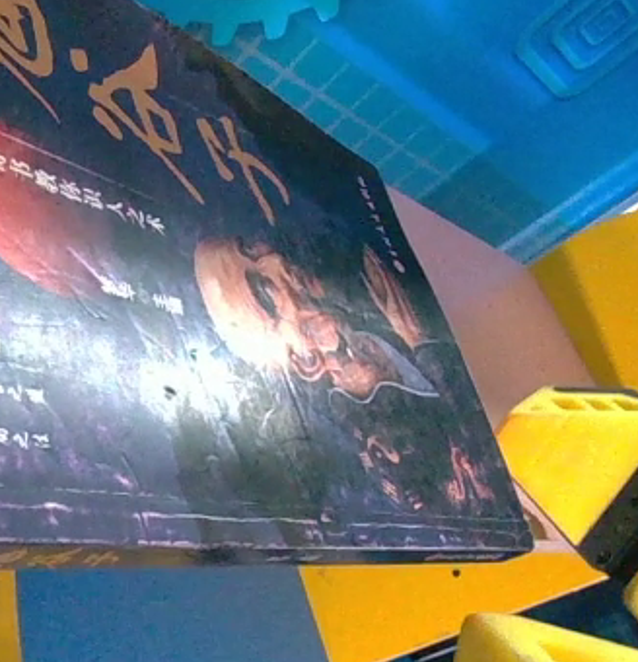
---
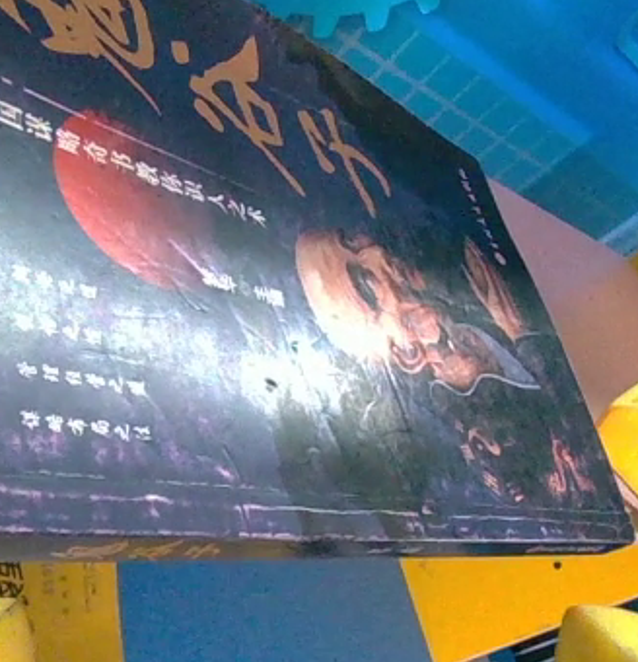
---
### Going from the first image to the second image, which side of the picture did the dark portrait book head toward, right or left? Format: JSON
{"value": "right"}

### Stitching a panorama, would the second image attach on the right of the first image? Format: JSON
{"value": "no"}

